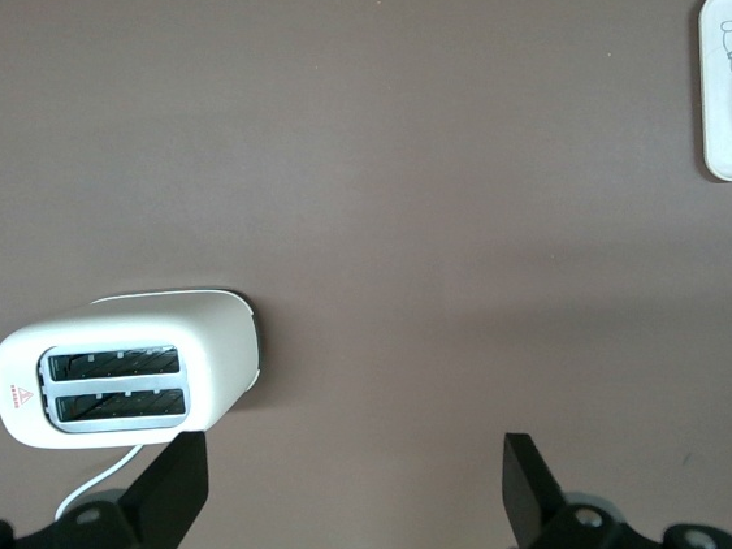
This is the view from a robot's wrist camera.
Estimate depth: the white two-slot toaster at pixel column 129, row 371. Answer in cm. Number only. 52.1
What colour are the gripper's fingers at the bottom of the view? Black
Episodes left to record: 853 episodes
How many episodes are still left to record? There are 853 episodes left to record.
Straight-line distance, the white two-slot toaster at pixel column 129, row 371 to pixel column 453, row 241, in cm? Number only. 38.4
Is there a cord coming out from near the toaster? Yes, a white cord curves out from beside the toaster.
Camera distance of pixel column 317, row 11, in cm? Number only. 58.9
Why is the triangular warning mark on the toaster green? The triangular warning mark is actually red, not green.
